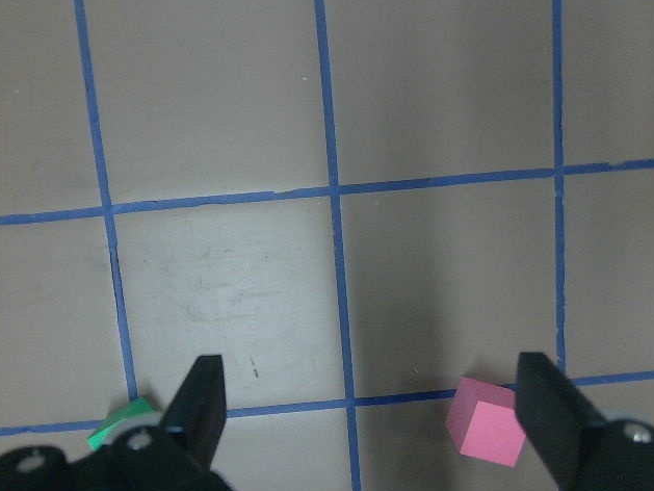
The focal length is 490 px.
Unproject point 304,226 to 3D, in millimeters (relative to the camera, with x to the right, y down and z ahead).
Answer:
(-24, -20, 514)

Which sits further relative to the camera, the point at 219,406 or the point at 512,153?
the point at 512,153

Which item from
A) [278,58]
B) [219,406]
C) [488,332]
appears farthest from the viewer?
[488,332]

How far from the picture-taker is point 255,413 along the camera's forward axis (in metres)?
0.545

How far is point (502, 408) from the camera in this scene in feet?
1.598

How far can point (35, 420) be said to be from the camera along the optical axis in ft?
1.779

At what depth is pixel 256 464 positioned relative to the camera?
0.554 meters

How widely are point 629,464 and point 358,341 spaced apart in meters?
0.452

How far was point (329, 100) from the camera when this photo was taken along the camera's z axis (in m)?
0.494

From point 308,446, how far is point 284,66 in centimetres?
41.4

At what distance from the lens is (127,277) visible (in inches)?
20.45

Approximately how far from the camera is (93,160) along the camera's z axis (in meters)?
0.500

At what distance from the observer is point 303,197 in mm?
509

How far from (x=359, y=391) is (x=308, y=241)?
17.8cm

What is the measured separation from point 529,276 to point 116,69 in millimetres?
480

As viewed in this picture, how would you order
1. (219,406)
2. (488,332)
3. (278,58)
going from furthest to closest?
1. (488,332)
2. (278,58)
3. (219,406)

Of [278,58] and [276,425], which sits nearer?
[278,58]

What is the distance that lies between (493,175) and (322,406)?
0.313 meters

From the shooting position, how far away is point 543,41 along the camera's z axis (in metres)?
0.488

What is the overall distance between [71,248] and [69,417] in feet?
0.627

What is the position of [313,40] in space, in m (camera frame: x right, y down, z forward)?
(-0.013, -0.205, 0.486)

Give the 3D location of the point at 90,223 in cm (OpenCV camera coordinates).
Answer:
(-24.6, -2.3, 51.0)

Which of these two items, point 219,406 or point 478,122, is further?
point 478,122
